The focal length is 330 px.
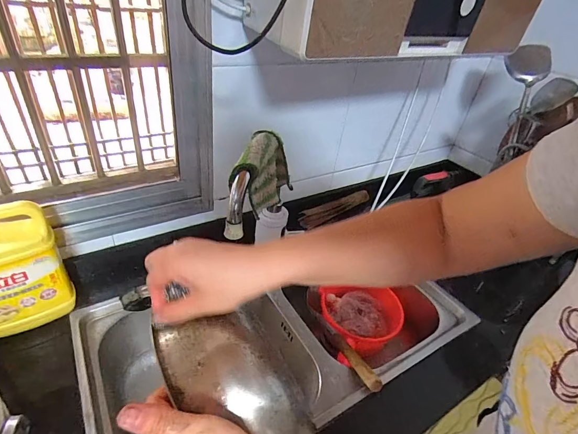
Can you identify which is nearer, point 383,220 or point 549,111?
point 383,220

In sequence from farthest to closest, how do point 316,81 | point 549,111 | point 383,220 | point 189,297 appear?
point 549,111 → point 316,81 → point 383,220 → point 189,297

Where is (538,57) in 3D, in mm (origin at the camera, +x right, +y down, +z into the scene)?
(620, -396, 864)

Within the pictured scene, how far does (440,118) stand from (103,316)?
1.08 meters

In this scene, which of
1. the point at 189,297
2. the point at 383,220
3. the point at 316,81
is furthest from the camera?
the point at 316,81

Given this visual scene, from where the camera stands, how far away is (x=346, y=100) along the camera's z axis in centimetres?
84.9

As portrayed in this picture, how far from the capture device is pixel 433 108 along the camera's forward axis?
102.9 centimetres

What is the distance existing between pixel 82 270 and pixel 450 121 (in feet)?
3.81

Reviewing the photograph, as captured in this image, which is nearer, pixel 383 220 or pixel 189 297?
pixel 189 297

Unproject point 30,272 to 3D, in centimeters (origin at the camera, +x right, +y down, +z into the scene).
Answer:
(-41.0, 8.8, 51.2)

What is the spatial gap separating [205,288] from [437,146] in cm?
110.6

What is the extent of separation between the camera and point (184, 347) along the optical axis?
304 millimetres

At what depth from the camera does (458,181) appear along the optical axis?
119.6 cm

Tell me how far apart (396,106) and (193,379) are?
901 millimetres

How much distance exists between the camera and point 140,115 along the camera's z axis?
204.3 centimetres

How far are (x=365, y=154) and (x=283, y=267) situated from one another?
30.82 inches

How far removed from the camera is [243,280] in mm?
306

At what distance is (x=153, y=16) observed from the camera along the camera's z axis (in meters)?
1.94

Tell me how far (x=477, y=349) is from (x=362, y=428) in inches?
11.70

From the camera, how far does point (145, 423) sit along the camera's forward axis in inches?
8.75

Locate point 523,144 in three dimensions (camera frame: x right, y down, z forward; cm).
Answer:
(63.2, -19.6, 93.6)

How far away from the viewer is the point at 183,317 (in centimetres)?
31.5
